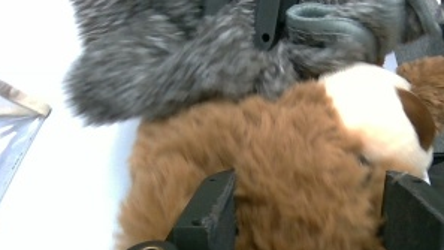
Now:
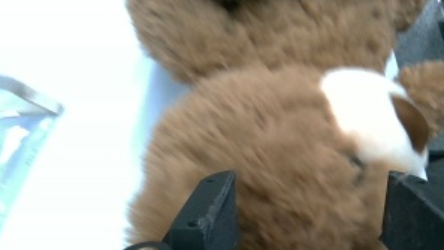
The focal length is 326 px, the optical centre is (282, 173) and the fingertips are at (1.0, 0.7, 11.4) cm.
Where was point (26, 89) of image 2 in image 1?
[12, 90]
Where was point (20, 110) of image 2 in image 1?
[5, 111]
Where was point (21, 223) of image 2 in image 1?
[5, 229]
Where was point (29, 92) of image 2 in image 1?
[15, 93]
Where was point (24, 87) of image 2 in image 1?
[11, 88]
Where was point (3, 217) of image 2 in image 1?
out of view
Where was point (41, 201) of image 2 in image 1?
[25, 205]
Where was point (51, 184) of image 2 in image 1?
[36, 188]
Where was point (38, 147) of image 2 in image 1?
[23, 150]
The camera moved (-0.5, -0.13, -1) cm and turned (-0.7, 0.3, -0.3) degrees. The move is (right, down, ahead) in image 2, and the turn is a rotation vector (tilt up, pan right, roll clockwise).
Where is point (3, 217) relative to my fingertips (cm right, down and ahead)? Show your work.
Same point in image 1: out of view, so can't triangulate
Depth by eye ≈ 21.8 cm
Right of the camera ≈ -18.9 cm
Down from the camera ≈ 3.0 cm
From the fingertips = (right, down, depth) − fingertips = (-18.9, 3.0, 21.8) − (1.0, 0.7, 11.4) = (-19.9, 2.3, 10.4) cm
Is that point where the fingertips would close? no
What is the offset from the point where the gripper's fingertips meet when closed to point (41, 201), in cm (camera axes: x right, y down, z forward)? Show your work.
Same point in image 1: (25, 205)
Lens distortion: small
Corrected for the turn = (25, 205) rotated by (0.7, -0.3, 0.3) degrees = (22, 200)
Parallax in x = 22 − 41 = -19 px
Pixels from centre = 22 − 282 = -260 px
Depth = (focal length × move right − pixels from centre × move ahead) ÷ parallax = (326 × (-0.5) − (-260) × (-1)) ÷ (-19) = (-163 − 260) ÷ (-19) = -423 ÷ (-19) = 22.3 cm
Right of the camera ≈ -16.8 cm
Down from the camera ≈ 1.9 cm
From the fingertips = (right, down, depth) − fingertips = (-16.8, 1.9, 22.3) − (1.0, 0.7, 11.4) = (-17.8, 1.2, 10.9) cm
Is that point where the fingertips would close? no
